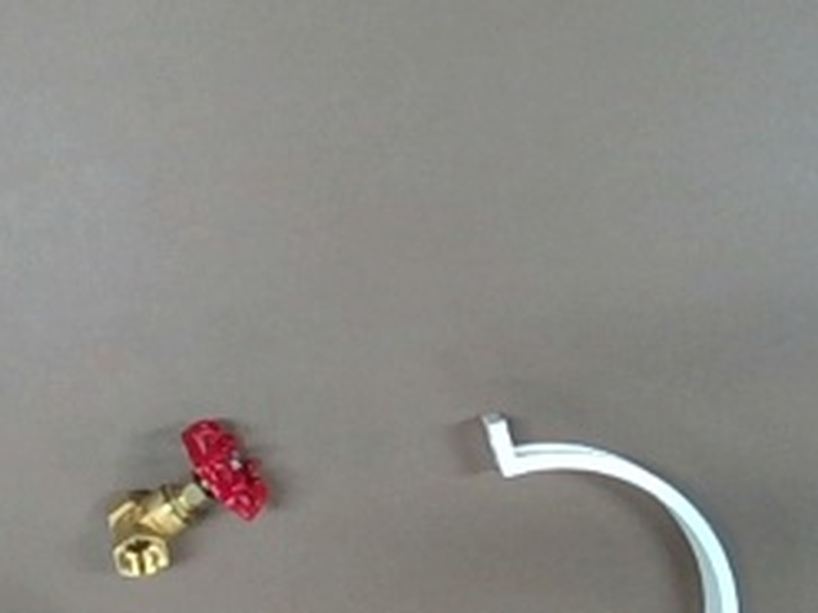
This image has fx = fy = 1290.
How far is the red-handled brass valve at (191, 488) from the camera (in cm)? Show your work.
Real size ≈ 7.2 cm
Edge pixels: (114, 533), (247, 457)
Size in pixels = sqrt((247 - 114)^2 + (533 - 457)^2) = 153 px
Depth = focal length * real size / size in pixels = 1290 * 7.2 / 153 = 60.7 cm
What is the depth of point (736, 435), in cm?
60.2
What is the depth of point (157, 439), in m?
0.612
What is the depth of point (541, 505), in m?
0.609
